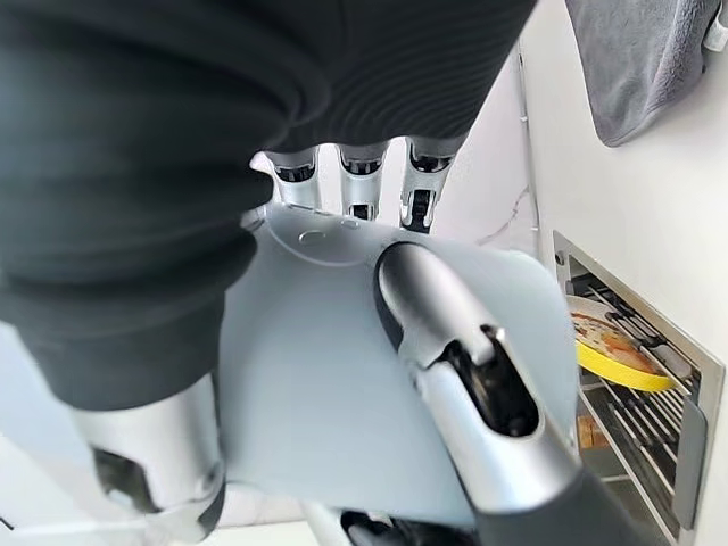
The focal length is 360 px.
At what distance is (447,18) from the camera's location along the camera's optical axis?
5.6cm

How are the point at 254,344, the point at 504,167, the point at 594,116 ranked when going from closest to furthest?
the point at 254,344 → the point at 594,116 → the point at 504,167

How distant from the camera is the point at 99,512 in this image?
0.255 feet

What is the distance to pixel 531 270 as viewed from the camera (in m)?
0.124

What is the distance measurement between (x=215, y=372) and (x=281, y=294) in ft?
0.104

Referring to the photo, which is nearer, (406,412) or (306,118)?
(306,118)

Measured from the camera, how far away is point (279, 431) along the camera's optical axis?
0.300ft

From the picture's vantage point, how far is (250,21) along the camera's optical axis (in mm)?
45

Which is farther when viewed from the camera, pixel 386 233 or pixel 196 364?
pixel 386 233

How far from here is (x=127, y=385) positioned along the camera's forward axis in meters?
0.058

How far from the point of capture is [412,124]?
7.9 cm

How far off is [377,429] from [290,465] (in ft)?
0.081

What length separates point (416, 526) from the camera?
113 mm

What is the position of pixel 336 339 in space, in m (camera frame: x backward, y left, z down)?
(-0.099, 0.002, 0.013)

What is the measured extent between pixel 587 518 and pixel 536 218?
702mm

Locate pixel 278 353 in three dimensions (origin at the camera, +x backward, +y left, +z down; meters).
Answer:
(-0.095, 0.017, 0.016)

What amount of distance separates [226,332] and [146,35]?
0.070 metres
